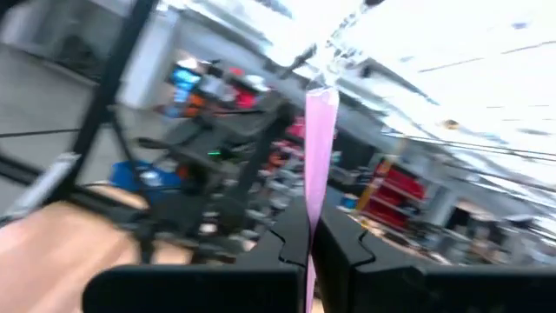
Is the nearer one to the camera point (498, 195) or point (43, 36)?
point (43, 36)

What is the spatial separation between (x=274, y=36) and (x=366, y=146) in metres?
2.333

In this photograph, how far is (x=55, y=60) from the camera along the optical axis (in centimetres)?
408.4

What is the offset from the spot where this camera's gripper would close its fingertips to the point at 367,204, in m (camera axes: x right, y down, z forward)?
(1.431, 0.747, 4.482)

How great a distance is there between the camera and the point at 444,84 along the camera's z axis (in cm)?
391.1

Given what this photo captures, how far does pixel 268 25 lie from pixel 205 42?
3.908 ft

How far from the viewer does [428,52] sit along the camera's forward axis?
358.3cm

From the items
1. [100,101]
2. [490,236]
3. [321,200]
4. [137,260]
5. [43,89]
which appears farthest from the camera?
[490,236]

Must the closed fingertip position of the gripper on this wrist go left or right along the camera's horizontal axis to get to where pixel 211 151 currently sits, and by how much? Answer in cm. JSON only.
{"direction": "left", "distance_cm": 9.7}

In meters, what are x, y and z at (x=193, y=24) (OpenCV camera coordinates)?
(-1.381, -2.147, 4.519)

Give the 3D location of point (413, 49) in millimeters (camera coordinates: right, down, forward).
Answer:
(1749, -1395, 3616)

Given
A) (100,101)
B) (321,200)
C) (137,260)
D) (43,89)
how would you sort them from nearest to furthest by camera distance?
(321,200)
(137,260)
(100,101)
(43,89)

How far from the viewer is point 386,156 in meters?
4.852

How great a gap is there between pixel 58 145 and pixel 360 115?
416.7 cm

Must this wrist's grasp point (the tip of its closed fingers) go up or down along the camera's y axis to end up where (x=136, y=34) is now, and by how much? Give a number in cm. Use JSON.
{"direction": "up", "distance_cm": 27.1}

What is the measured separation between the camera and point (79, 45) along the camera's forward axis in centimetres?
412.5

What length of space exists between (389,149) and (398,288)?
5.179 meters

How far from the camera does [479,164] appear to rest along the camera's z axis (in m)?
4.840

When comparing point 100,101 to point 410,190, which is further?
point 410,190

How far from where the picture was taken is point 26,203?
0.510 metres

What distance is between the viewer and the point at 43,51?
4041 millimetres

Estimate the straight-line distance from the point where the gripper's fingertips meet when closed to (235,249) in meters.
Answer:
0.286

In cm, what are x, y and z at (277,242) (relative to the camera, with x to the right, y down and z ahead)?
(0.0, 2.0, 6.7)

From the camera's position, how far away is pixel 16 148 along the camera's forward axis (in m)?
2.231

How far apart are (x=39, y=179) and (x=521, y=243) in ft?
19.975

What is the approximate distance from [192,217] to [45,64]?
5171 millimetres

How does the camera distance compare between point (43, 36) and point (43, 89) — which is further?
point (43, 36)
